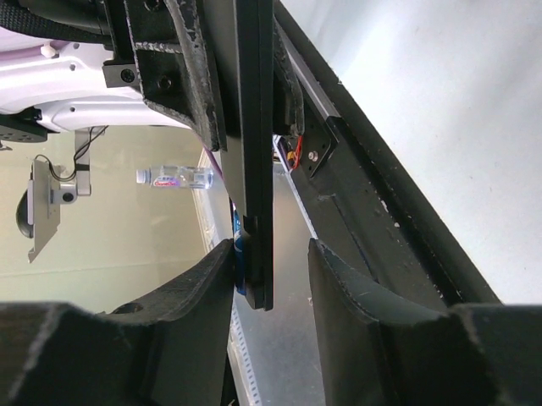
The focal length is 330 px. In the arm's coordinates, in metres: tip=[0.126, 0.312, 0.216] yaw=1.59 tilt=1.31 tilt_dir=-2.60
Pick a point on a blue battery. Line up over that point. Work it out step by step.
Blue battery: at (239, 247)
Going straight down, the gripper lands at: (512, 239)
Offset right in the picture ≈ 0.017 m (as if seen from straight overhead; perspective puts the point's pixel left of the landing spot)
Offset up in the picture ≈ -0.001 m
Picture right, in the arm's axes = (cos(yaw), sin(yaw)) = (cos(1.59), sin(1.59)) = (-0.019, 1.000)
Picture up, in the arm's axes = (-sin(yaw), cos(yaw)) = (-1.000, -0.019)
Move = offset right * picture right + offset up * picture up = 0.017 * (-0.019, 1.000) + (-0.001) * (-1.000, -0.019) = (0.001, 0.017) m
Target = tip + move = (0.126, 0.312) + (0.001, 0.017) = (0.127, 0.329) m
Distance to move = sqrt(0.001^2 + 0.017^2) = 0.017 m
Lined up before moving (within 0.02 m)? 0.017 < 0.02, so yes
